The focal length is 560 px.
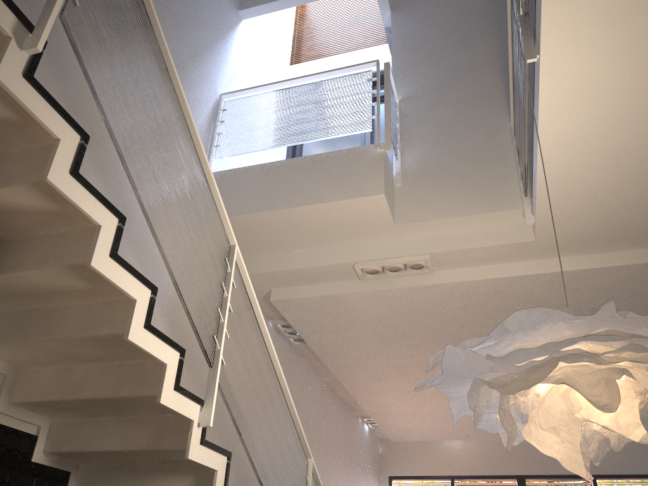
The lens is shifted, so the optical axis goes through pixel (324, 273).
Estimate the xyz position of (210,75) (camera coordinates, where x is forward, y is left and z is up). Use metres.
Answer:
(5.22, 1.06, 1.85)

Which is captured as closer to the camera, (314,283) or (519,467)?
(314,283)

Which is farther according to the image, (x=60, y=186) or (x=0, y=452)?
(x=0, y=452)

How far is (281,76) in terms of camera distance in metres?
7.23

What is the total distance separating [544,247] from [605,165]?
100cm

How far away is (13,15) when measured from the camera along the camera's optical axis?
1.81 meters

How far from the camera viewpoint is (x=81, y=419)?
2.86 metres

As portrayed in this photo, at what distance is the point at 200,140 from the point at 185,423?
1389 mm

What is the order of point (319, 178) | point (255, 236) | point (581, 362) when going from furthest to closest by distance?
point (255, 236) > point (319, 178) > point (581, 362)

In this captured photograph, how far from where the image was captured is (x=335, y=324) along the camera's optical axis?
5.64m

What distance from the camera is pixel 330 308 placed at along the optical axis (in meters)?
5.32

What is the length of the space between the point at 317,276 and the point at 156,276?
1.54 m

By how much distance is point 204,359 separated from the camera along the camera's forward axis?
454 centimetres

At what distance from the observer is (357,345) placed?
6.11 meters

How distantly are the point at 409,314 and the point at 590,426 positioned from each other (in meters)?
3.26

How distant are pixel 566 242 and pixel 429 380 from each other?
2859 millimetres

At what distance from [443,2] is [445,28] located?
404 mm

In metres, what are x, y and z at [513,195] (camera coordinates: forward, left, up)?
(4.42, -1.50, 0.62)

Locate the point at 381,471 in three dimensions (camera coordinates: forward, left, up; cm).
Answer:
(1015, -105, -357)

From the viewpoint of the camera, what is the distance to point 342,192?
4393 millimetres

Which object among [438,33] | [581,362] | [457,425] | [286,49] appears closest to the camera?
[581,362]

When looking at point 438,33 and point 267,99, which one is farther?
point 438,33

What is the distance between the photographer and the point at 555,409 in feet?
5.97
